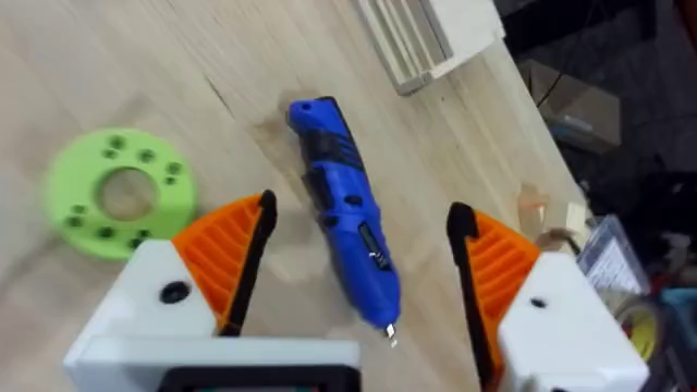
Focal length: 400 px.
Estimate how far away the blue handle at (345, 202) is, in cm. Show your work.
True size ≈ 19.8 cm
Edges: (309, 100), (389, 325)
Size in pixels = sqrt((389 - 309)^2 + (325 - 100)^2) = 239 px
Depth = focal length * true size / size in pixels = 400 * 19.8 / 239 = 33.1 cm
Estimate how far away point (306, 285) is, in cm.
34.6
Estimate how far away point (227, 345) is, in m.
0.118
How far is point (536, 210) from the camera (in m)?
0.450
